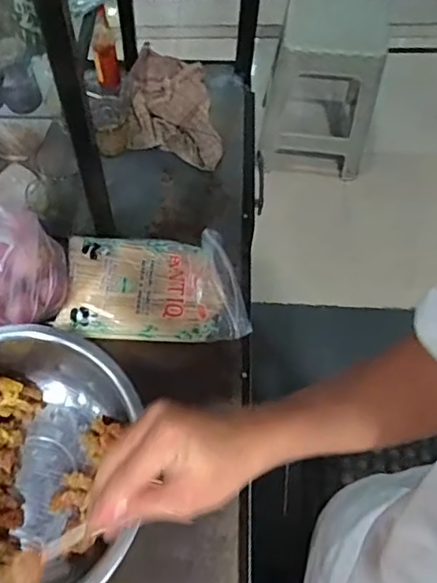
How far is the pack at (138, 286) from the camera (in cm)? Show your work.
Edge pixels: (51, 323), (250, 323)
Actual size ≈ 27.5 cm
Size in the image = 250 - 51 = 199 px
Focal length ≈ 550 px
Depth = focal length · actual size / size in the image = 550 · 27.5 / 199 = 76.0 cm
